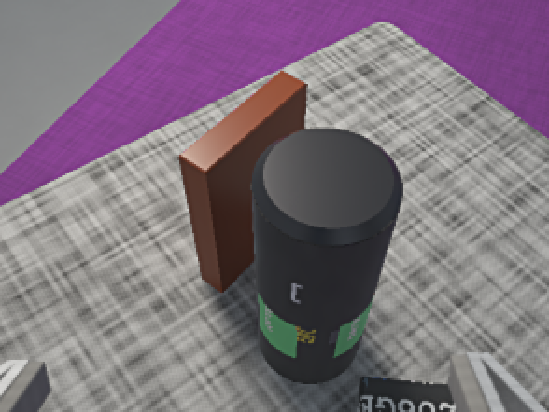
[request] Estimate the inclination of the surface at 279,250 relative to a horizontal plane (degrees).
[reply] 90
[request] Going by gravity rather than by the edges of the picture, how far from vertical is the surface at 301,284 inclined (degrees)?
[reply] 0
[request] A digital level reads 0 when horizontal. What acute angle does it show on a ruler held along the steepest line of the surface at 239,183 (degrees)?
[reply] 90
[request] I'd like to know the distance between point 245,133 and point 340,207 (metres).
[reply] 0.078
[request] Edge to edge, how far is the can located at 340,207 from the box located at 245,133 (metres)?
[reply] 0.026
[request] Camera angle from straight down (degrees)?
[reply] 37
